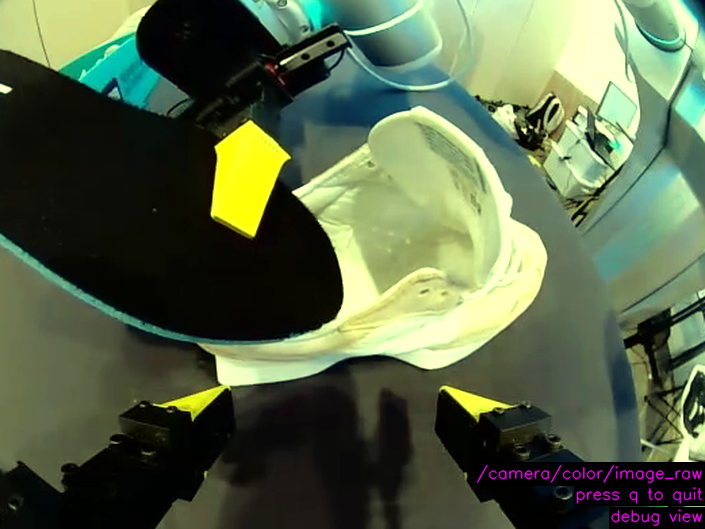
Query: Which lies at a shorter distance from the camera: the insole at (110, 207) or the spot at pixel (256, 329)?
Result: insole at (110, 207)
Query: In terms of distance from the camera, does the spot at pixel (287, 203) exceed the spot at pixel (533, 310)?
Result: no
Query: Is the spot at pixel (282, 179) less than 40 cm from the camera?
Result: yes
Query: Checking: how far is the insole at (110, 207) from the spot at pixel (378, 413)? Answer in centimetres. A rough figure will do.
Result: 20
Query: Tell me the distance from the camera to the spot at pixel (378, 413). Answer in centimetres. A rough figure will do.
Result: 18
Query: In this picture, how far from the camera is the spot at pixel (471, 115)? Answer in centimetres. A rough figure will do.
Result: 43
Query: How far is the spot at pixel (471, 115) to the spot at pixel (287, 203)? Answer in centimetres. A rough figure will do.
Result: 46
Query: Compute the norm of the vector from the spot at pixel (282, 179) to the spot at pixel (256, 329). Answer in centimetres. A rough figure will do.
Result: 23
